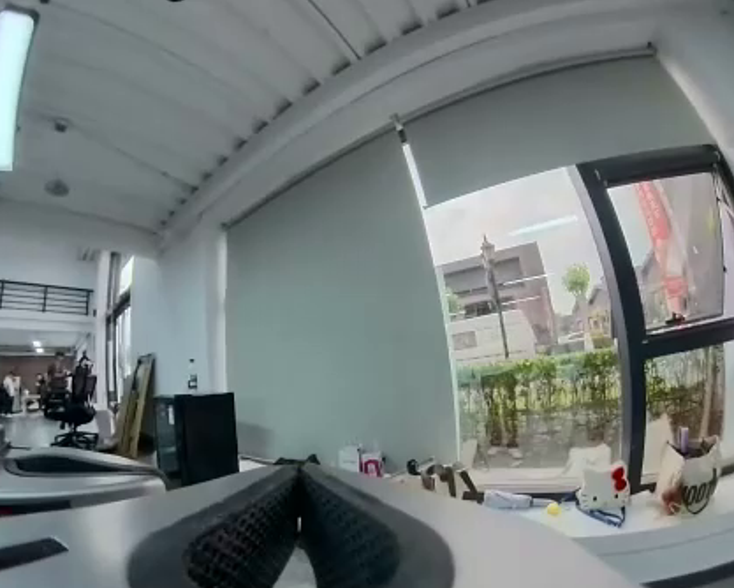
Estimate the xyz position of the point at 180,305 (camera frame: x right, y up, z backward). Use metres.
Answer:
(-1.771, -0.068, -2.153)

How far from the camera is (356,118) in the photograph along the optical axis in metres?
1.577

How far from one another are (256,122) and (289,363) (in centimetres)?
174.6

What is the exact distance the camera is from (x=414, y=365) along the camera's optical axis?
4.593ft

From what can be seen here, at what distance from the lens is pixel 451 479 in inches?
41.85

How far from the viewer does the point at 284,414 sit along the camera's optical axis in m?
1.643

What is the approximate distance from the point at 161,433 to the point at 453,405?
1.696m

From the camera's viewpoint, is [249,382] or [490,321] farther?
[249,382]

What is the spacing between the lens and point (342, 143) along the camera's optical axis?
169.0 cm

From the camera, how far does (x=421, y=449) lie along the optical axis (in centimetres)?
129.0

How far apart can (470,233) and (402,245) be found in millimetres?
367

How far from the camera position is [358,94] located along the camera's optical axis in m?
1.472

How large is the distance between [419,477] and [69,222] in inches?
137.24

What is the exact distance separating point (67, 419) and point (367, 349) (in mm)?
3605

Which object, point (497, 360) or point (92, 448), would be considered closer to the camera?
point (497, 360)

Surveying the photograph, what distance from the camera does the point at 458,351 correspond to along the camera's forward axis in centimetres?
138.7

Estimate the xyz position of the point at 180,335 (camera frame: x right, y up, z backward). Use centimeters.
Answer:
(-175.0, -36.0, -209.6)

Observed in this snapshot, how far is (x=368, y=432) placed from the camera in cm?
140.5

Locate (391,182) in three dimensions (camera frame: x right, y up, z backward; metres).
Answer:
(0.161, 0.665, -1.597)

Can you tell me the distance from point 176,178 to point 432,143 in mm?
2016

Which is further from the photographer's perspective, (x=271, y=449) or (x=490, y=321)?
(x=271, y=449)
